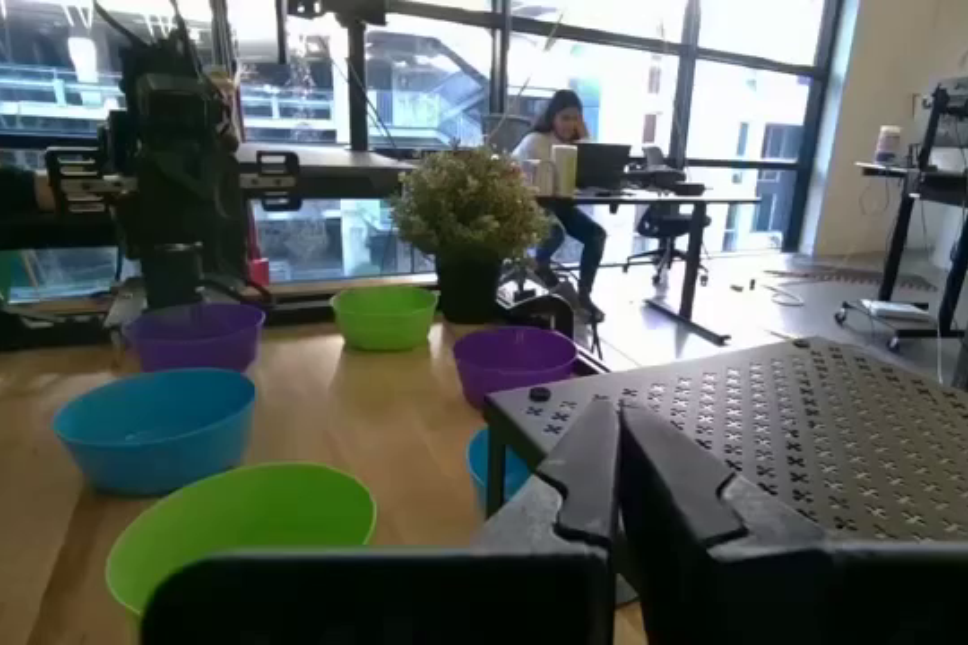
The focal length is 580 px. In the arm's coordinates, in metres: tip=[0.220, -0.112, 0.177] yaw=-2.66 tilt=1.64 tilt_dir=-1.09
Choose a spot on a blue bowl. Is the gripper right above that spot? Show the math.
Blue bowl: at (151, 450)
Spot straight below the gripper: below the picture
Gap right in the picture ~ -0.264 m
Gap up in the picture ~ 0.225 m
Picture right, in the arm's axes = (cos(yaw), sin(yaw)) = (cos(-2.66), sin(-2.66)) = (-0.886, -0.463)
Picture up, in the arm's axes = (-sin(yaw), cos(yaw)) = (0.463, -0.886)
Move = gap right * picture right + gap up * picture up = -0.264 * (-0.886, -0.463) + 0.225 * (0.463, -0.886) = (0.338, -0.077) m
New position = tip + move = (0.220, -0.112) + (0.338, -0.077) = (0.558, -0.189) m
Distance to move = sqrt(0.338**2 + (-0.077)**2) = 0.347 m
Lined up (within 0.02 m)? 0.347 >= 0.02, so no
